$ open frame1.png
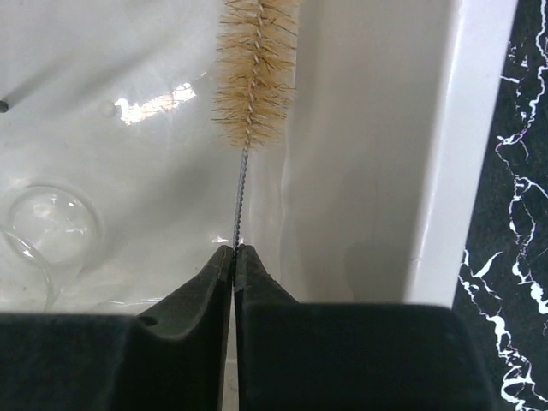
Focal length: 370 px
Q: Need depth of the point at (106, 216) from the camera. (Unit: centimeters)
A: 20.6 cm from the camera.
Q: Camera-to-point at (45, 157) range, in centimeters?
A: Its depth is about 19.2 cm.
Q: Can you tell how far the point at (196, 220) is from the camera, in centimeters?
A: It's about 21.3 cm away.
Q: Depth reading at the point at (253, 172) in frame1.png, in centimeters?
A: The depth is 20.9 cm.
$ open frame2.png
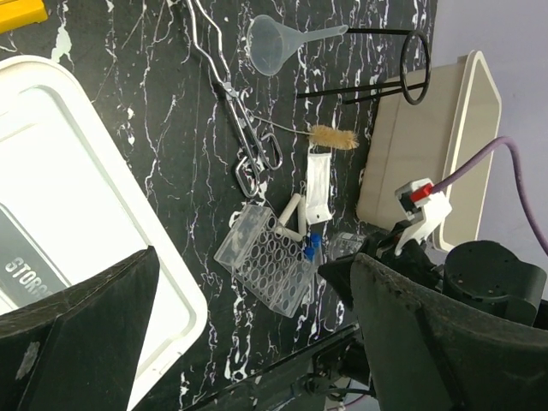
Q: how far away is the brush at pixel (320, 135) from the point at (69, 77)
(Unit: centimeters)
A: ~31.2 cm
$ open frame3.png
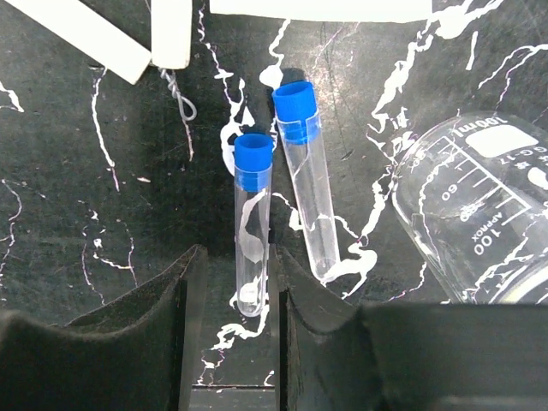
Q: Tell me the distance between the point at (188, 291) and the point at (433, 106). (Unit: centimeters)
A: They're about 10.2 cm apart.
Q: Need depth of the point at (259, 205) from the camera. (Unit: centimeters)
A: 14.2 cm or so.
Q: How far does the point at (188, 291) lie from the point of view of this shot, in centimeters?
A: Close to 11.3 cm.
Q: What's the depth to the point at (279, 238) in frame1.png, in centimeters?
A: It's about 22.0 cm away.
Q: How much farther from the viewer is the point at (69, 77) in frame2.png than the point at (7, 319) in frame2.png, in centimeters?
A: Close to 18.0 cm.
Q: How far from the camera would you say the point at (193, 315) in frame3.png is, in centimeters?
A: I'd estimate 12.8 cm.
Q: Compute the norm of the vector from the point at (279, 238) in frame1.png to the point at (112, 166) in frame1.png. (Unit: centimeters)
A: They're about 10.3 cm apart.
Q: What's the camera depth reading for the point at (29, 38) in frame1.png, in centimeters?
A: Around 17.6 cm.
